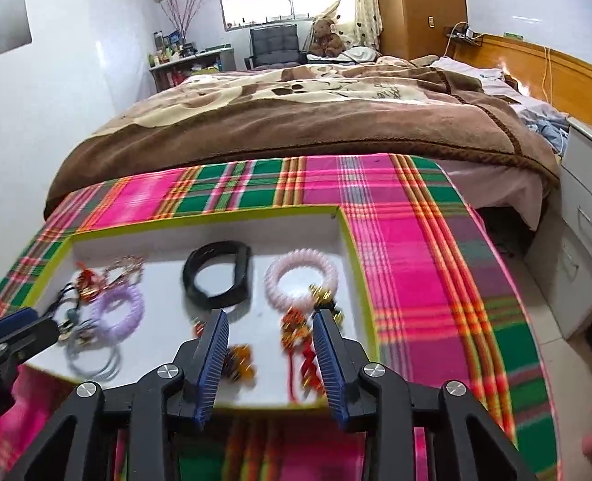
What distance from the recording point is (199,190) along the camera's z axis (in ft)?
1.065

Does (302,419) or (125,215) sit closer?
(302,419)

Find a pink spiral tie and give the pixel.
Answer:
(300, 275)

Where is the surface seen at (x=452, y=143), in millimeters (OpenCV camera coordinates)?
(396, -240, 590)

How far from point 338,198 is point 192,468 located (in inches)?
10.37

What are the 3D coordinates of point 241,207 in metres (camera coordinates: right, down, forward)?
(-0.056, -0.034, 0.286)

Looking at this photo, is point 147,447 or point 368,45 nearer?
point 147,447

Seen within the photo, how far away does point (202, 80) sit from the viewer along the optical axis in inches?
52.54

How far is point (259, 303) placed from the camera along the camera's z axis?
19.1cm

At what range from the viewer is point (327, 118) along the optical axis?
67.2cm

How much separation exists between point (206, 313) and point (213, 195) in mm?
167

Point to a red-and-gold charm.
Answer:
[306,350]

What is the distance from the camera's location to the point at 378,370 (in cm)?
7.8

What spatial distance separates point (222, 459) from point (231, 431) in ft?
0.059

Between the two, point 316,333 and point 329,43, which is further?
point 329,43

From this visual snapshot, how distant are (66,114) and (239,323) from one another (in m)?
1.922

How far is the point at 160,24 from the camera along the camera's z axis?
1967mm

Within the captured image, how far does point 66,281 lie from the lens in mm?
214

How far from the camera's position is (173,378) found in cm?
6.9
